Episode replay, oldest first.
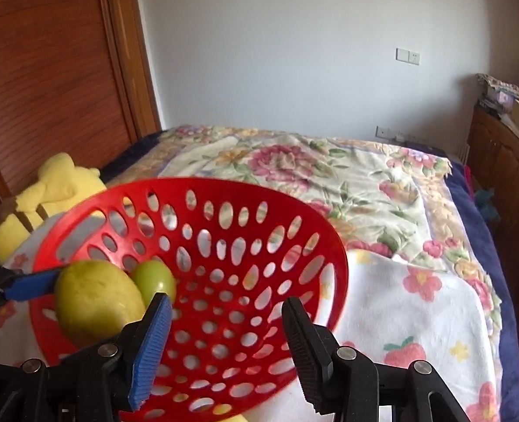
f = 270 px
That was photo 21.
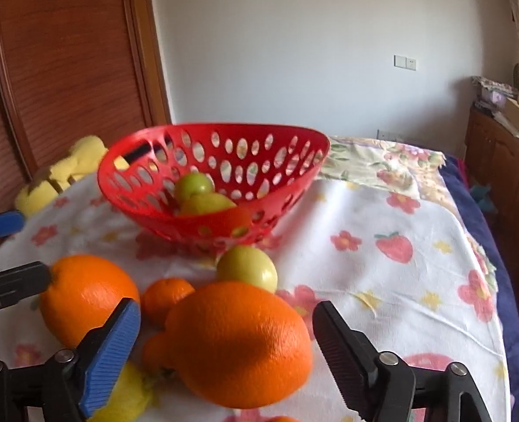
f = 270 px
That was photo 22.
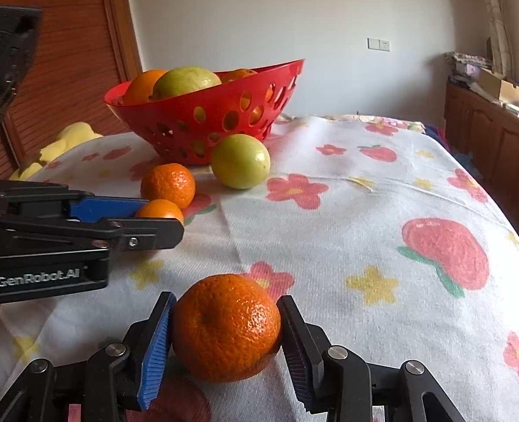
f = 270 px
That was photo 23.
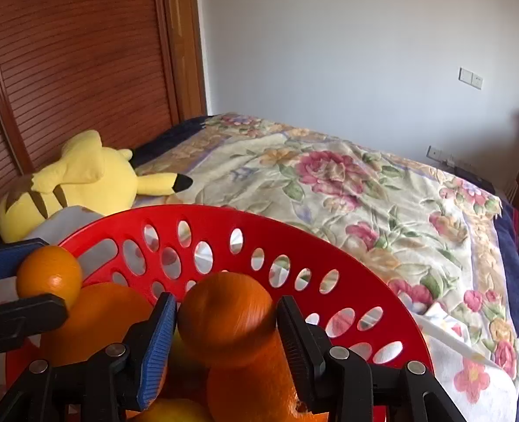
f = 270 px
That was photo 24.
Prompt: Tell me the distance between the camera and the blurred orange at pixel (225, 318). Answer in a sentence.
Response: The blurred orange at pixel (225, 318) is at a depth of 0.094 metres.

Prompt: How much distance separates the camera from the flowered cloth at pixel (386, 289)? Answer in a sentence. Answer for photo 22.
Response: Measured from the camera, the flowered cloth at pixel (386, 289) is 0.231 metres away.

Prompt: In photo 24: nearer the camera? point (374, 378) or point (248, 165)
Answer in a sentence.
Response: Weighing point (374, 378) against point (248, 165) for camera distance, the nearer is point (374, 378).

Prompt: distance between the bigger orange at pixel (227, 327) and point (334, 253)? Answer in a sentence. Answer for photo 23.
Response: The Euclidean distance from the bigger orange at pixel (227, 327) to point (334, 253) measures 0.101 metres.

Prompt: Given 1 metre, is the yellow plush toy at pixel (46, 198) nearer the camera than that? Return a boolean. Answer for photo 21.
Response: True

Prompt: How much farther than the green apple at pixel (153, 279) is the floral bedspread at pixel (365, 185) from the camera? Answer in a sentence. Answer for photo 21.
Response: Compared with the green apple at pixel (153, 279), the floral bedspread at pixel (365, 185) is farther from the lens by 0.703 metres.

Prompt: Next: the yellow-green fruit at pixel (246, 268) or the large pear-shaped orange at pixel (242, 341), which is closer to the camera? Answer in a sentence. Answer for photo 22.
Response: Of the yellow-green fruit at pixel (246, 268) and the large pear-shaped orange at pixel (242, 341), the shallower in depth is the large pear-shaped orange.

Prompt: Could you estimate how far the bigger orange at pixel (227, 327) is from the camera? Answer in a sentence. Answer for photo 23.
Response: Relative to the camera, the bigger orange at pixel (227, 327) sits at a depth of 0.088 metres.

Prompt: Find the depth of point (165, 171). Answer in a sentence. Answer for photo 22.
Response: Point (165, 171) lies at roughly 0.346 metres from the camera.

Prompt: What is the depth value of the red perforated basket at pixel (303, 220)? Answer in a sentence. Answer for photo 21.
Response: Along the camera's viewing axis, the red perforated basket at pixel (303, 220) is 0.229 metres out.

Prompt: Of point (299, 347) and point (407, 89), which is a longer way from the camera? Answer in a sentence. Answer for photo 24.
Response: Looking at point (299, 347) and point (407, 89), the one further back is point (407, 89).

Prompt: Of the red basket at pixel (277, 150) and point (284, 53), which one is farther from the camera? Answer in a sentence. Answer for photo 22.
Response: Of point (284, 53) and the red basket at pixel (277, 150), the one farther from the camera is point (284, 53).

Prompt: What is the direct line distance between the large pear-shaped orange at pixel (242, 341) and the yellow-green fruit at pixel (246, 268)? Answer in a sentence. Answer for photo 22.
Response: Measured in 3D, the distance from the large pear-shaped orange at pixel (242, 341) to the yellow-green fruit at pixel (246, 268) is 0.085 metres.

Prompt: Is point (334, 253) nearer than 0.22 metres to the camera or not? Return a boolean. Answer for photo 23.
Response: True

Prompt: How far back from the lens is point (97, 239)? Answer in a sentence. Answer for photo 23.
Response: The estimated depth of point (97, 239) from the camera is 0.097 metres.

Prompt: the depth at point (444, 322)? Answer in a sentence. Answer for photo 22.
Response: Looking through the camera, point (444, 322) is about 0.192 metres away.

